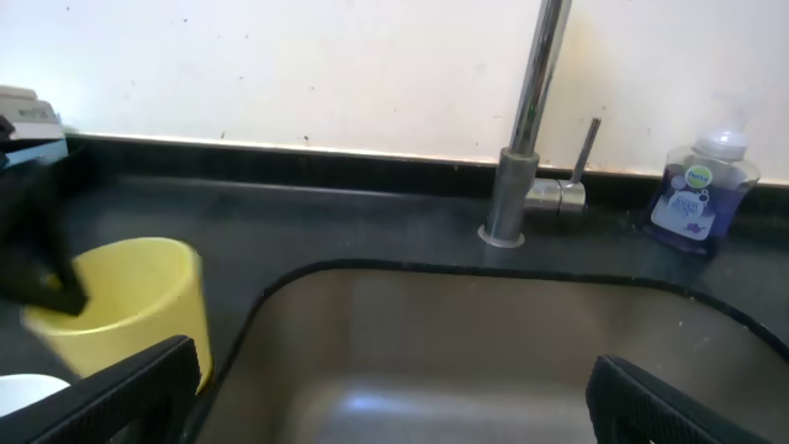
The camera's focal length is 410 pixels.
Are my finger tips less than 6 inches off from the faucet located at (546,193)? Return JSON.
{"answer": false}
wrist camera: gripper needs up or down to point at the white cup located at (26,389)? Return JSON.
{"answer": "down"}
lateral offset of the white cup located at (26,389) from the gripper fingers in inches? Return JSON. Use signs: + is right.
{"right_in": -8.7}
Figure out the distance from the fingertips to the yellow cup located at (138,273). I need it in inches. Return JSON.
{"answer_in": 8.2}
